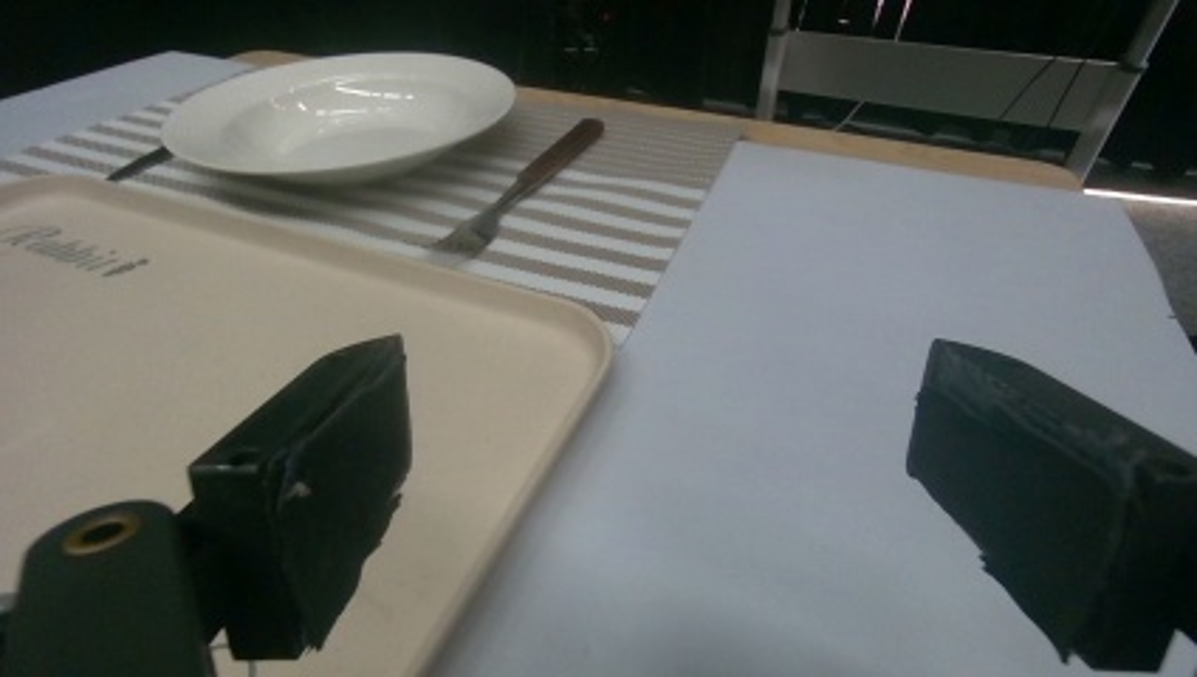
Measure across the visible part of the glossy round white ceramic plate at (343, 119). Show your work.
Real size ≈ 20.2 cm
Edge pixels: (167, 118), (498, 118)
Size in the image = 498 - 167 = 331 px
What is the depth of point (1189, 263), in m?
1.418
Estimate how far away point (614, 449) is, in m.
0.217
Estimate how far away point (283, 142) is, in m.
0.408
